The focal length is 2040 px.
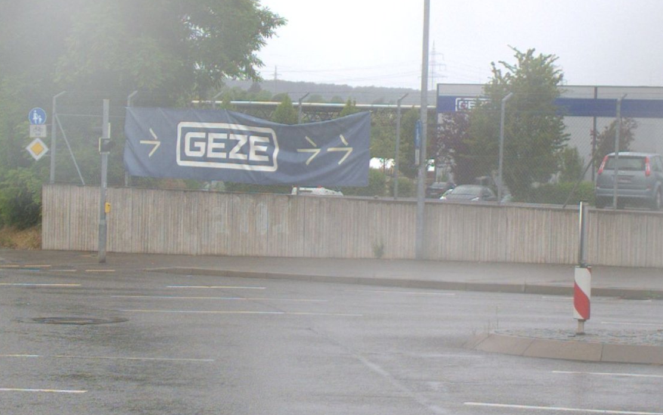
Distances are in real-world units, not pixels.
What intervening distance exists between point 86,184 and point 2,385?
101 feet

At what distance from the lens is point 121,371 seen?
1705 cm

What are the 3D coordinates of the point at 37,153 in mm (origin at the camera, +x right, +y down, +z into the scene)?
(-7537, -1382, 52227)

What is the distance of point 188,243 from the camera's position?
44.1 meters

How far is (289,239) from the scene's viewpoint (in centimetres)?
4212

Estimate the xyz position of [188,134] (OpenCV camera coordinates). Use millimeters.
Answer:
(-3091, -1585, 44184)

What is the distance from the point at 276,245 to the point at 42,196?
1185 centimetres

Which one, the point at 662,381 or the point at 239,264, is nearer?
the point at 662,381

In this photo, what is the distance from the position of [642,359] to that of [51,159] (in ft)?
116

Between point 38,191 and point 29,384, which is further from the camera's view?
point 38,191

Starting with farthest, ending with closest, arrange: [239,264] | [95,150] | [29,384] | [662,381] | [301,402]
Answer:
[95,150] → [239,264] → [662,381] → [29,384] → [301,402]

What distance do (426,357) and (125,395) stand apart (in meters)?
4.38

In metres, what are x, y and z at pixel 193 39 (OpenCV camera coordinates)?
(-3.42, -4.15, 50.55)

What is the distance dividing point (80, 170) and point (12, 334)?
2792 cm

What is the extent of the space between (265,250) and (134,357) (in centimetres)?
2423

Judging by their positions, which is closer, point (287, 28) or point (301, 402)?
point (301, 402)

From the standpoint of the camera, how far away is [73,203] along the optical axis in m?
46.4

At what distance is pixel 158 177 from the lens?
4929 centimetres

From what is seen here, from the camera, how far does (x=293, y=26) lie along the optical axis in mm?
48550

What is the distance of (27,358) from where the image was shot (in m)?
18.1

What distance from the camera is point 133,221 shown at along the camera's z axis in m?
45.2

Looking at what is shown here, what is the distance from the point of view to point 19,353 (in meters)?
18.9

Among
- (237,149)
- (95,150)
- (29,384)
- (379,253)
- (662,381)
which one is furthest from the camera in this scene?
(95,150)
